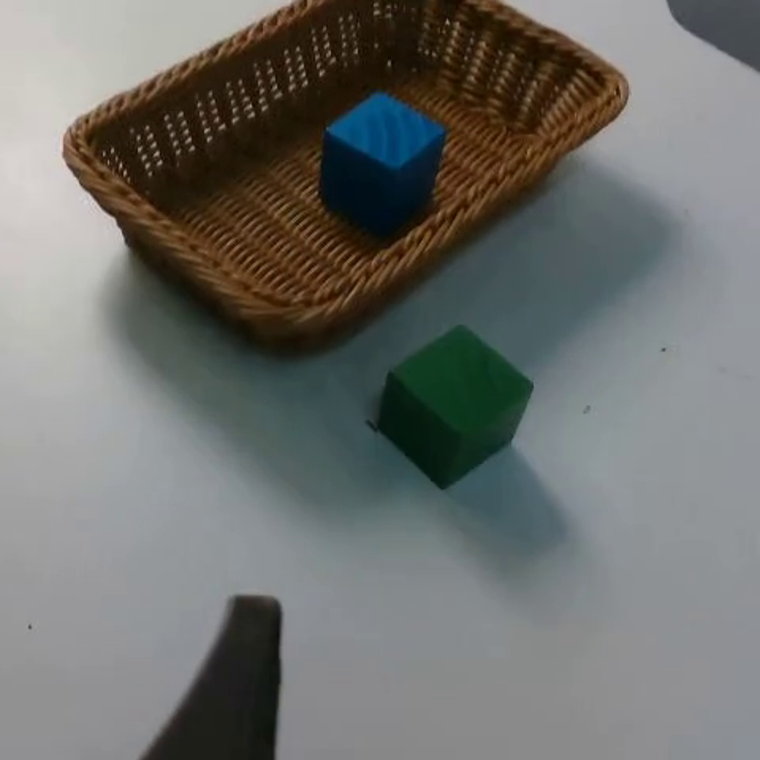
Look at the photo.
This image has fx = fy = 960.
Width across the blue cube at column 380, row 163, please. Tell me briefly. Around 7.4 cm across.
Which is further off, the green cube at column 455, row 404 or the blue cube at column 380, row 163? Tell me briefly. The blue cube.
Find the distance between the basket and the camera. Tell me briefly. It's about 46.8 cm away.
